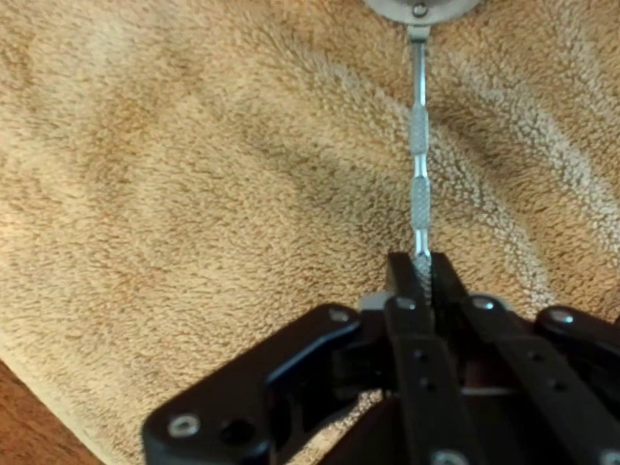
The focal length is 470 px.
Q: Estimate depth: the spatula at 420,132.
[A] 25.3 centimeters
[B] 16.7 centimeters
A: [B] 16.7 centimeters
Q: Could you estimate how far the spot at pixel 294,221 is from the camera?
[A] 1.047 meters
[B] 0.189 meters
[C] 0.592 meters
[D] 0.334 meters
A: [B] 0.189 meters
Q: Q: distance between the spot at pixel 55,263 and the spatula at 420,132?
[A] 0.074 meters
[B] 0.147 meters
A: [B] 0.147 meters
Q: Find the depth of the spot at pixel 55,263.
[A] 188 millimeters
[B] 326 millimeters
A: [A] 188 millimeters
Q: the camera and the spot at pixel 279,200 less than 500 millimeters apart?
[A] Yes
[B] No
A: [A] Yes
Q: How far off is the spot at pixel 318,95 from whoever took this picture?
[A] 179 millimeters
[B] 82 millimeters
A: [A] 179 millimeters
